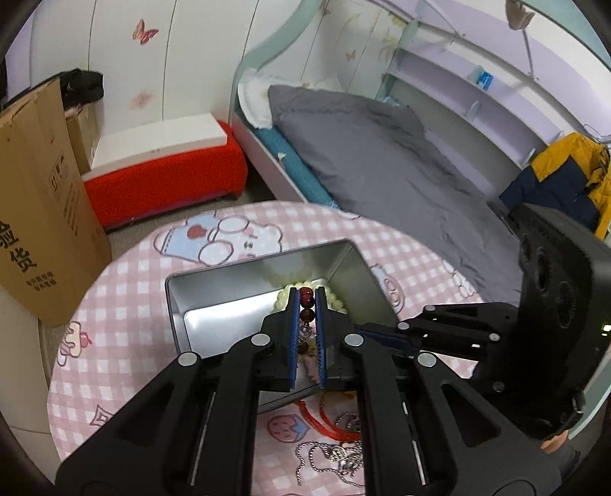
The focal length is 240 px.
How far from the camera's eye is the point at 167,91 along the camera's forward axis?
0.83 m

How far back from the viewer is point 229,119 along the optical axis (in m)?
1.16

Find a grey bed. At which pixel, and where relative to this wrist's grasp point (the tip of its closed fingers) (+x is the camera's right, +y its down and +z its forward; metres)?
(382, 153), offset (0.323, -0.385, 0.803)

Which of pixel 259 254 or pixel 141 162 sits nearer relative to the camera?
pixel 259 254

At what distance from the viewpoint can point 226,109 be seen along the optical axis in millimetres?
1112

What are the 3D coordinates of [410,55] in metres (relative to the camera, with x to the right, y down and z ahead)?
(0.760, -1.319, 1.228)

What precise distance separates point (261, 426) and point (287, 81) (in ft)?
4.66

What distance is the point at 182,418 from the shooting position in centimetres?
4.1

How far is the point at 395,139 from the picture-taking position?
107.8 cm

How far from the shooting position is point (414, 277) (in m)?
0.27

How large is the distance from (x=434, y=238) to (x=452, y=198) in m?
0.33

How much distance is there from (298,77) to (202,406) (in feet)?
4.87

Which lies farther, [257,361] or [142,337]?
[142,337]

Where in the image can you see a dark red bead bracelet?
(305, 292)

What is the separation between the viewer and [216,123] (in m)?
0.99

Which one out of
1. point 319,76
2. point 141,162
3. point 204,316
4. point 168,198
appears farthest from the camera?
point 319,76

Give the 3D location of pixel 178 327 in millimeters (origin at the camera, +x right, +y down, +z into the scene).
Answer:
(-79, 57, 121)

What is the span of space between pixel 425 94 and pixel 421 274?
162.3 centimetres

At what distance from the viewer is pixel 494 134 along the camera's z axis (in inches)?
38.75

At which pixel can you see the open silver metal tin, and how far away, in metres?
(244,282), 0.172 metres
